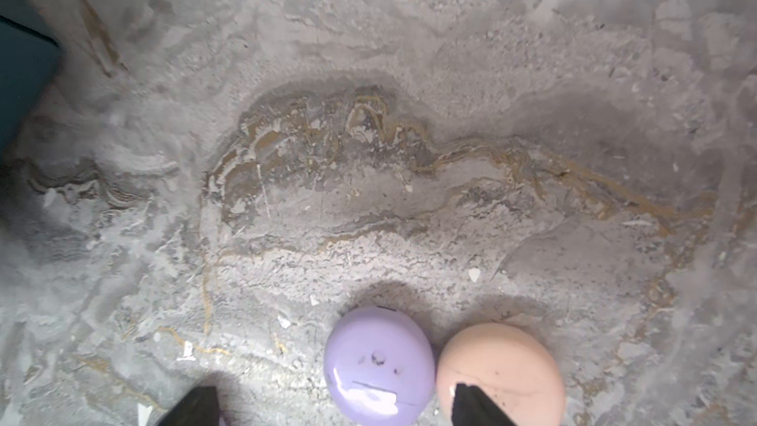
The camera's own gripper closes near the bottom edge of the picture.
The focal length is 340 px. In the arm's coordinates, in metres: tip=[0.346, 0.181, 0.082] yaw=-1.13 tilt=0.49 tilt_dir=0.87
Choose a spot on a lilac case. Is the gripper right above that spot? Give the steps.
Lilac case: pixel (379, 367)
Spot straight below the gripper: (366, 333)
Offset right in the picture ≈ 0.006 m
Offset up in the picture ≈ -0.013 m
Picture right, in the arm's axes = (cos(yaw), sin(yaw)) = (cos(-1.13), sin(-1.13)) = (0.427, -0.904)
Picture up, in the arm's axes = (-sin(yaw), cos(yaw)) = (0.904, 0.427)
Move = offset right × picture right + offset up × picture up = 0.006 × (0.427, -0.904) + (-0.013) × (0.904, 0.427) = (-0.009, -0.011) m
New position = tip + move = (0.346, 0.181) + (-0.009, -0.011) = (0.337, 0.170) m
Length of the move = √((-0.009)² + (-0.011)²) = 0.014 m
Lined up (within 0.02 m)? 0.014 < 0.02, so yes
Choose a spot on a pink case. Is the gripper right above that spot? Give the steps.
Pink case: pixel (518, 372)
Spot straight below the gripper: (366, 333)
Offset right in the picture ≈ 0.061 m
Offset up in the picture ≈ -0.009 m
Picture right, in the arm's axes = (cos(yaw), sin(yaw)) = (cos(-1.13), sin(-1.13)) = (0.427, -0.904)
Picture up, in the arm's axes = (-sin(yaw), cos(yaw)) = (0.904, 0.427)
Move = offset right × picture right + offset up × picture up = 0.061 × (0.427, -0.904) + (-0.009) × (0.904, 0.427) = (0.018, -0.059) m
New position = tip + move = (0.346, 0.181) + (0.018, -0.059) = (0.364, 0.122) m
Length of the move = √(0.018² + (-0.059)²) = 0.062 m
Lined up (within 0.02 m)? 0.062 ≥ 0.02, so no
